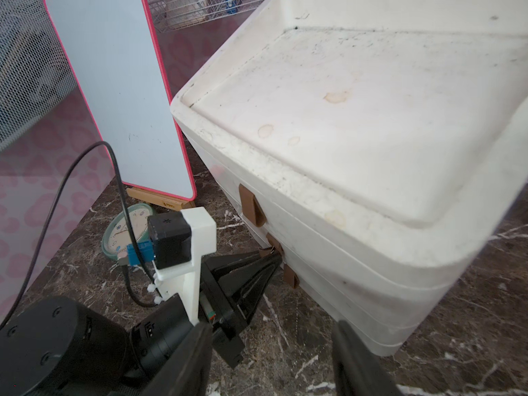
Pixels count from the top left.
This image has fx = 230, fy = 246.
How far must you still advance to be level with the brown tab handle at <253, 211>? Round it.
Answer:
roughly 11 cm
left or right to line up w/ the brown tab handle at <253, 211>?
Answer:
left
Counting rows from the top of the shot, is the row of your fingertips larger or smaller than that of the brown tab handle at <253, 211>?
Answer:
larger
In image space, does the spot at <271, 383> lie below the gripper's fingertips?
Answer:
yes
